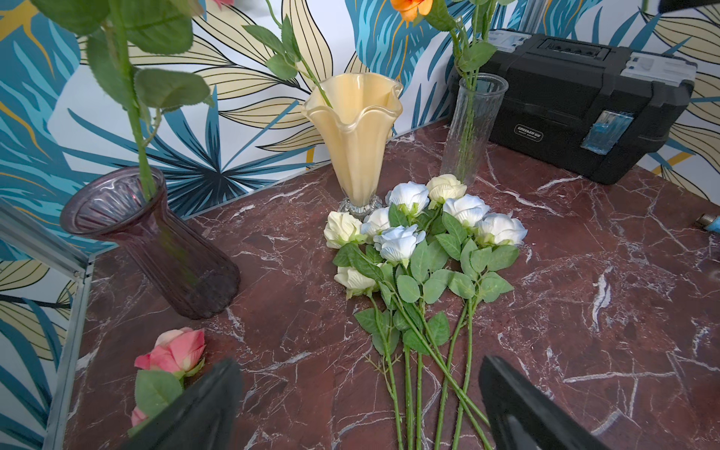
would 44 cm of forward travel leave the gripper short of the purple vase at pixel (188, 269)
Yes or no?
No
would 10 cm of forward travel leave the gripper short of the pink flower at pixel (176, 353)
Yes or no?
Yes
How far does the purple vase sit to either side of the jaws? Measure in centimetres. Leave out the unit. Use signs: + is right.
-22.9
The pink flower at pixel (176, 353) - right of the hand or not? Yes or no?
No
